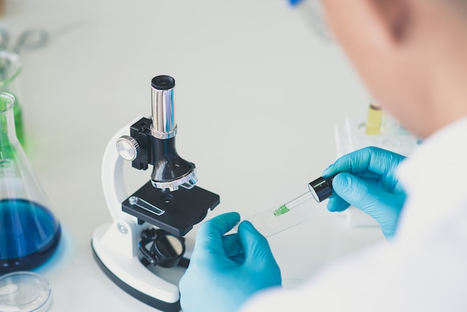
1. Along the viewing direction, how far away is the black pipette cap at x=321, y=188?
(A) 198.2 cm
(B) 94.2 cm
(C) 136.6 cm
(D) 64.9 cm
(B)
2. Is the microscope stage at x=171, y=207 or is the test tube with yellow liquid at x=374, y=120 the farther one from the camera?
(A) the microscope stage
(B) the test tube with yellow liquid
(B)
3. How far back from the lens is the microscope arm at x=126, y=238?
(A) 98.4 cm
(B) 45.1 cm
(A)
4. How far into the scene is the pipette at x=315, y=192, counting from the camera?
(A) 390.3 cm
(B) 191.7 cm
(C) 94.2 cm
(C)
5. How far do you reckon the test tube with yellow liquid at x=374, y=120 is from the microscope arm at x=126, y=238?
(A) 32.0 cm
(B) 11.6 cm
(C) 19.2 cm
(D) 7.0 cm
(A)
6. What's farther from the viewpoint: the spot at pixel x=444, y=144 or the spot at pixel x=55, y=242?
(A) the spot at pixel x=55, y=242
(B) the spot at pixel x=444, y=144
(A)
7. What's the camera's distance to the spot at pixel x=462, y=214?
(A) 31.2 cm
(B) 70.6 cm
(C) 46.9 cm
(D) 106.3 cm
(B)
